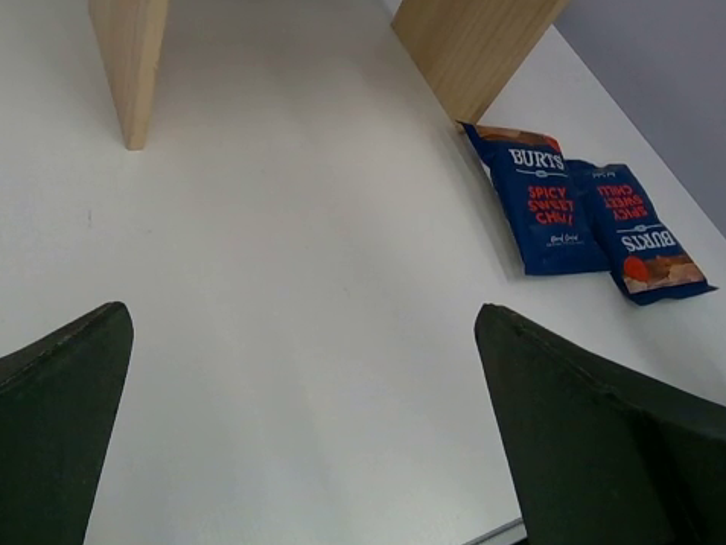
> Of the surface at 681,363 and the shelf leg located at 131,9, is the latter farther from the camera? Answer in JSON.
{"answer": false}
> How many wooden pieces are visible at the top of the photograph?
There are two wooden pieces visible.
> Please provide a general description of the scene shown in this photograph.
The photograph looks down on a pale, smooth surface, with two dark gripper fingers visible at the lower left and lower right. Two dark blue Burts packets lie on the right side of the surface, facing in opposite directions. Parts of two light wooden pieces can be seen along the top edge.
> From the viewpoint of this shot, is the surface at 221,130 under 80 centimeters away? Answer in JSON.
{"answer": true}
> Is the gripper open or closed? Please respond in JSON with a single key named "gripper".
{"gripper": "open"}
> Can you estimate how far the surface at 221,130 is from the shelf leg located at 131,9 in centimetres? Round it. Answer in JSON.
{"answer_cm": 15}
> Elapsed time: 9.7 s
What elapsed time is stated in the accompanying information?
9.7 s
